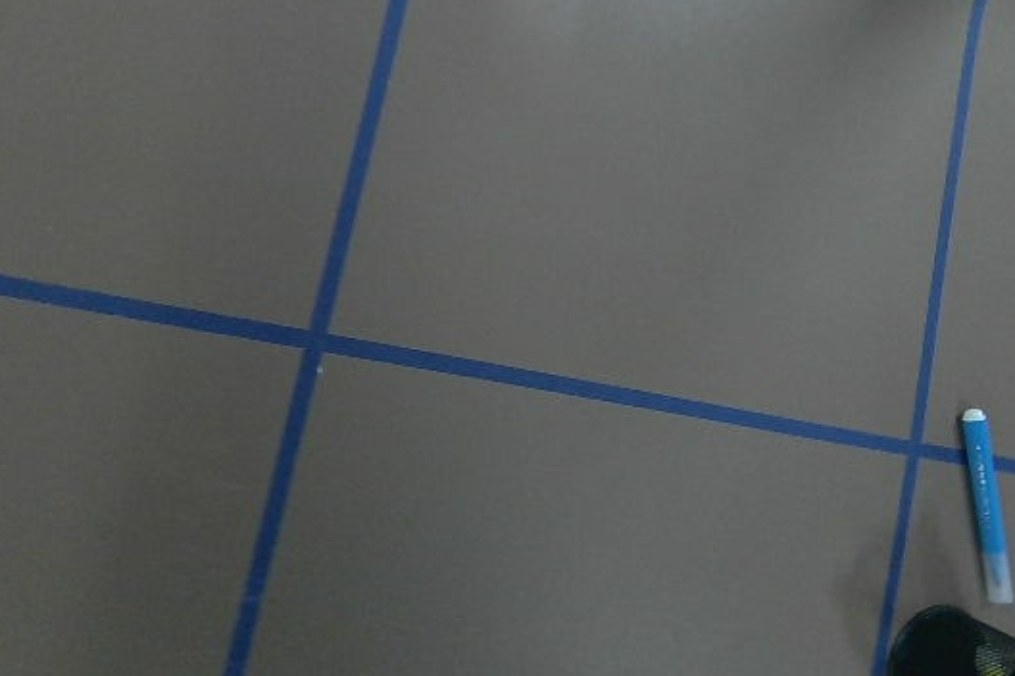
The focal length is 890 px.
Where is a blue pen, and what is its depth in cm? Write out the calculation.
Location: (990, 531)
Endpoints: (973, 409), (1001, 603)
Size in pixels = √((1001 - 973)² + (603 - 409)²) = 196 px
Physical size ≈ 13.8 cm
Depth = focal length × physical size / size in pixels = 890 × 13.8 / 196 = 62.7 cm
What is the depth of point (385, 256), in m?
0.499
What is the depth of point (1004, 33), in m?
0.652
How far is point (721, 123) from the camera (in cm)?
57.2
